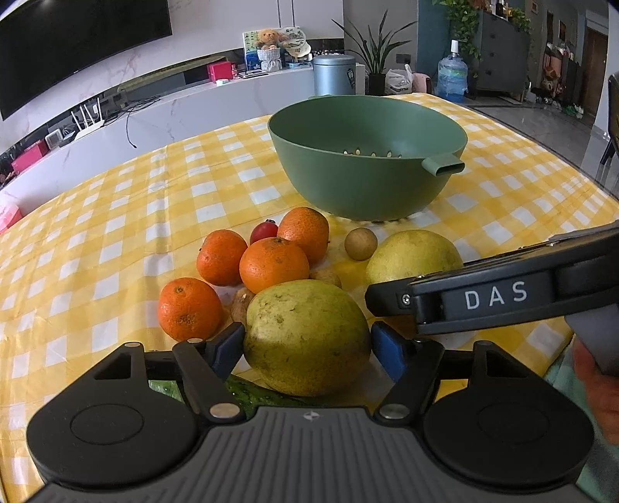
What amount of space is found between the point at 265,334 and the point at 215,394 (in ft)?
0.181

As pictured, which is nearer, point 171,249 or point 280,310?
point 280,310

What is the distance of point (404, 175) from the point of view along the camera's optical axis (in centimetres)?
19.2

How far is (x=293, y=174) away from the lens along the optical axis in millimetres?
239

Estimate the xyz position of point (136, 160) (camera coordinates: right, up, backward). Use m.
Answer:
(-0.315, 0.177, -0.432)

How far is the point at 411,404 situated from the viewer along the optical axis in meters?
0.062

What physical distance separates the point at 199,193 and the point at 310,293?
25.2 centimetres

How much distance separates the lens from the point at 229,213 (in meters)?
0.291

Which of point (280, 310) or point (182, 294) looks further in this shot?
point (182, 294)

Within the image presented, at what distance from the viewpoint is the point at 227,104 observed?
145.5 centimetres

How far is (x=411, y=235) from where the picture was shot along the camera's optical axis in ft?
0.539

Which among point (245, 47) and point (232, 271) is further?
point (245, 47)

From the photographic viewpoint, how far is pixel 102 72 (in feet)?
3.642

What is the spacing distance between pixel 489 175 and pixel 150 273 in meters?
0.424

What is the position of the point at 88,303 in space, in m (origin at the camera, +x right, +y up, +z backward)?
(-0.212, -0.042, -0.212)

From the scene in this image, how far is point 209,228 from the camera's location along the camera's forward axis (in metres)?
0.274

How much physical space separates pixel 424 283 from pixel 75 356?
26.2 cm

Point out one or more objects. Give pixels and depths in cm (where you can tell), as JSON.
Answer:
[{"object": "small red fruit", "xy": [264, 231]}, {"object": "grey bin", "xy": [335, 76], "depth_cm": 139.3}, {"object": "yellow checked tablecloth", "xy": [116, 232], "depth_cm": 28.6}, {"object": "green colander bowl", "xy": [368, 170], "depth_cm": 19.2}, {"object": "small brown fruit", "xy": [361, 244], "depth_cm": 22.0}, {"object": "white TV counter", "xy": [174, 116], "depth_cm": 135.0}]
